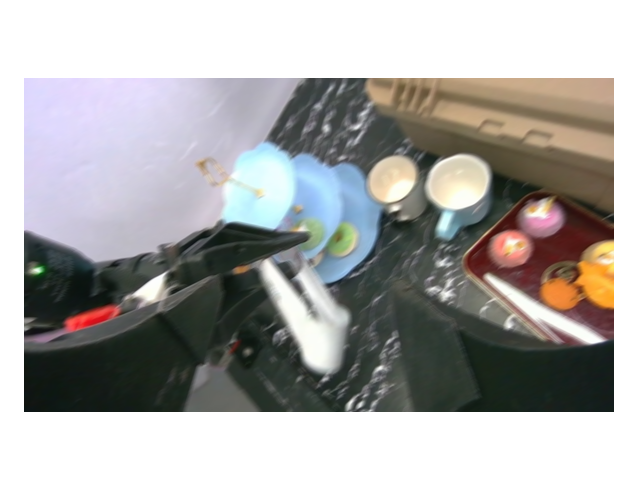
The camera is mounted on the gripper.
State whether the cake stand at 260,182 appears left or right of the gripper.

Left.

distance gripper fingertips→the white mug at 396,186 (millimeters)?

About 381 millimeters.

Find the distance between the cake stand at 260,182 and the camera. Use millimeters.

About 486 millimeters.

